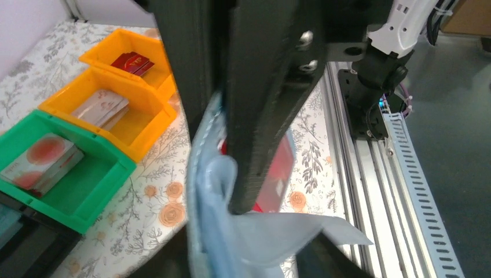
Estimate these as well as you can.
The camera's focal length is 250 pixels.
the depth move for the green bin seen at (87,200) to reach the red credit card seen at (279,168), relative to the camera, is closer
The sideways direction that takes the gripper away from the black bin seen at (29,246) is right.
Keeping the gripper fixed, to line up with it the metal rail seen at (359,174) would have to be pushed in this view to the left.
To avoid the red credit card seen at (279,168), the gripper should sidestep left.
